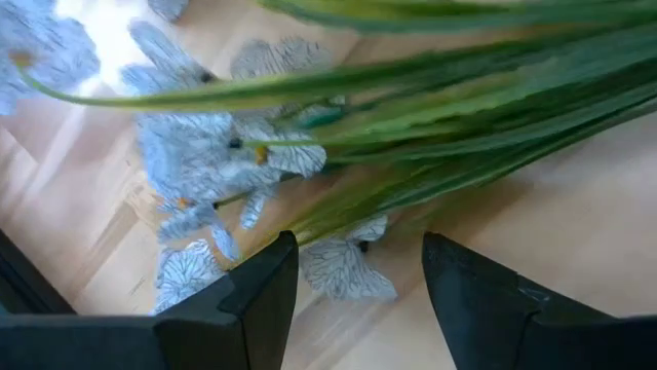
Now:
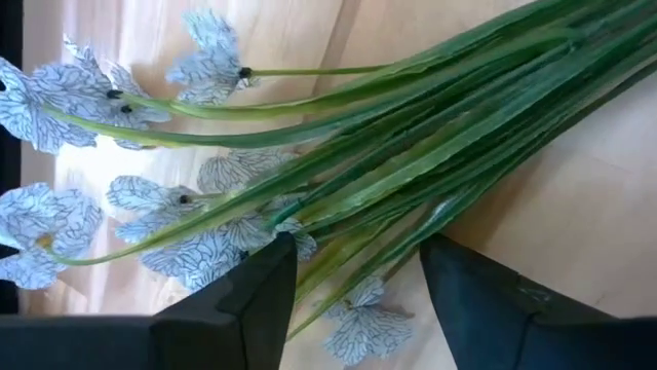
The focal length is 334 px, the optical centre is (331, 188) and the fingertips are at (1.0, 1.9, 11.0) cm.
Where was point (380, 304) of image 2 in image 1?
[373, 248]
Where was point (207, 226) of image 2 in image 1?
[224, 107]
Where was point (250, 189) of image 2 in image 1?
[294, 78]
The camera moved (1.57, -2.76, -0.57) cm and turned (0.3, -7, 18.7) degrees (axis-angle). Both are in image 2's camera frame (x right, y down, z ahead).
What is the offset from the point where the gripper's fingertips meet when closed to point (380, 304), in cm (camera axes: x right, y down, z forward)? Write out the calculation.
Match in image 1: (373, 248)
Lens distortion: small
With the camera's turn undone = (373, 248) rotated by (-0.3, 7, -18.7) degrees = (433, 228)
Parallax in y = 228 − 304 = -76 px
Pixels from centre = 228 − 188 = 40 px
Depth = (focal length × move down − pixels from centre × move ahead) ÷ parallax = (334 × (-2.76) − 40 × (-0.57)) ÷ (-76) = (-921.84 − (-22.8)) ÷ (-76) = -899.04 ÷ (-76) = 11.8 cm
Right of the camera = (x − centre x) × depth ÷ focal length = (380 − 331) × 11.8 ÷ 334 = 1.7 cm
Down from the camera = (y − centre y) × depth ÷ focal length = (304 − 188) × 11.8 ÷ 334 = 4.1 cm
From the fingertips = (right, down, depth) − fingertips = (1.7, 4.1, 11.8) − (1.0, 1.9, 11.0) = (0.7, 2.2, 0.8) cm
Would closing now pinch that exact spot? no
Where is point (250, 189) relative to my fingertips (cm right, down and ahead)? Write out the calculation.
Match in image 1: (294, 78)
Lens distortion: small
With the camera's turn undone = (294, 78) rotated by (-0.3, 7, -18.7) degrees = (302, 92)
Parallax in y = 92 − 189 = -97 px
Pixels from centre = 92 − 188 = -96 px
Depth = (focal length × move down − pixels from centre × move ahead) ÷ parallax = (334 × (-2.76) − (-96) × (-0.57)) ÷ (-97) = (-921.84 − 54.72) ÷ (-97) = -976.56 ÷ (-97) = 10.1 cm
Right of the camera = (x − centre x) × depth ÷ focal length = (250 − 331) × 10.1 ÷ 334 = -2.4 cm
Down from the camera = (y − centre y) × depth ÷ focal length = (189 − 188) × 10.1 ÷ 334 = 0.0 cm
From the fingertips = (right, down, depth) − fingertips = (-2.4, 0.0, 10.1) − (1.0, 1.9, 11.0) = (-3.4, -1.9, -0.9) cm
Would closing now pinch that exact spot? no
